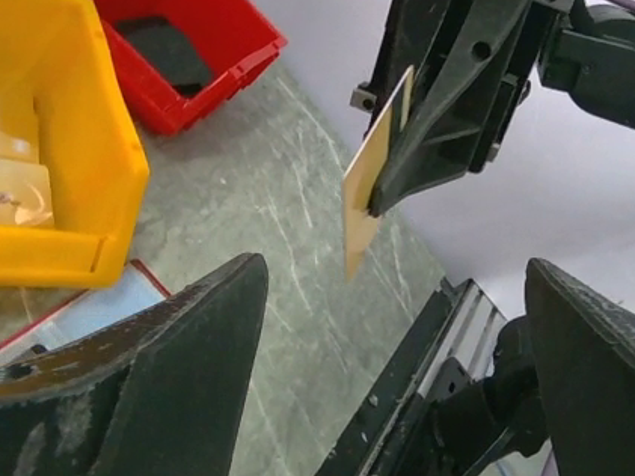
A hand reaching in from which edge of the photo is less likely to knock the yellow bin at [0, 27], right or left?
right

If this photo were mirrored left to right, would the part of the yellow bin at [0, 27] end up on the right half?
yes

